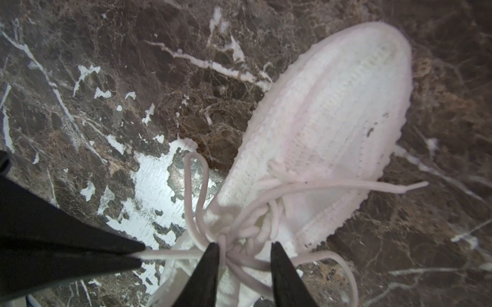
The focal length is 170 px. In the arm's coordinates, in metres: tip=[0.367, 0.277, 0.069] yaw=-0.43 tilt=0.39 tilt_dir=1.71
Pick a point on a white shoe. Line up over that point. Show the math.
White shoe: pixel (321, 134)
Spot straight below the gripper: (244, 251)
Error right in the image ~ 0.043 m
Error up in the image ~ 0.060 m
Image right, in the arm's axes = (cos(yaw), sin(yaw)) = (cos(-0.43), sin(-0.43)) = (0.909, -0.417)
Image up, in the arm's axes = (-sin(yaw), cos(yaw)) = (0.417, 0.909)
Move = error right * image right + error up * image up = 0.043 * (0.909, -0.417) + 0.060 * (0.417, 0.909) = (0.064, 0.037) m
New position = tip + move = (0.367, 0.277) + (0.064, 0.037) = (0.431, 0.314) m
Distance to move = sqrt(0.064**2 + 0.037**2) = 0.074 m
Already lined up (within 0.02 m)? 0.074 >= 0.02, so no
